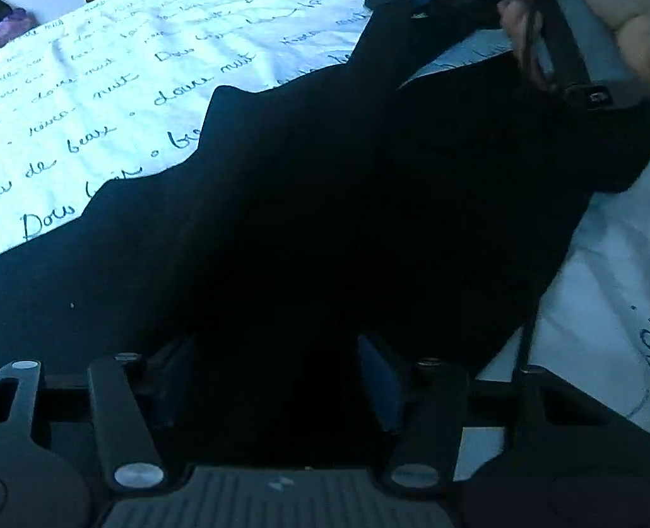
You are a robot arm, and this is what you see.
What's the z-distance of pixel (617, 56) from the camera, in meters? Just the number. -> 0.154
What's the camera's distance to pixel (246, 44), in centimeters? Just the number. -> 35.8
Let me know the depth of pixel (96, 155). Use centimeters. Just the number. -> 26.9
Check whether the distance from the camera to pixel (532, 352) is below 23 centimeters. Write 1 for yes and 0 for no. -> 1
